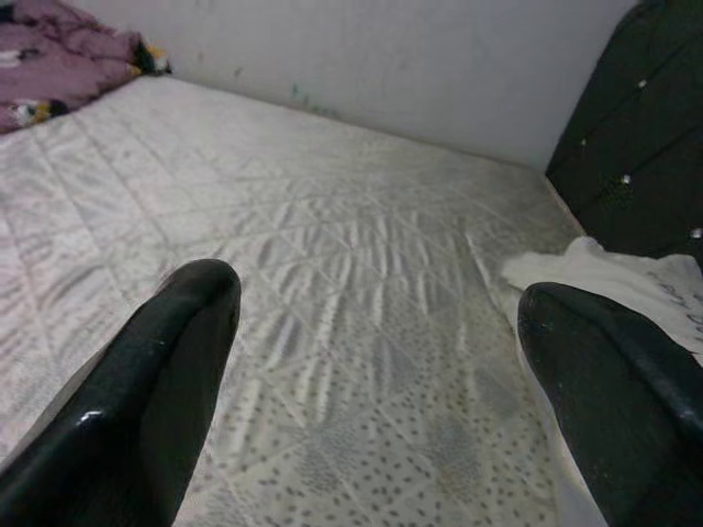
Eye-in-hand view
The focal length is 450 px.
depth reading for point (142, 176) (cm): 86
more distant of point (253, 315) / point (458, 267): point (458, 267)
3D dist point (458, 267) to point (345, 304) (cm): 27
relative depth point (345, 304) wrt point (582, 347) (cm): 60
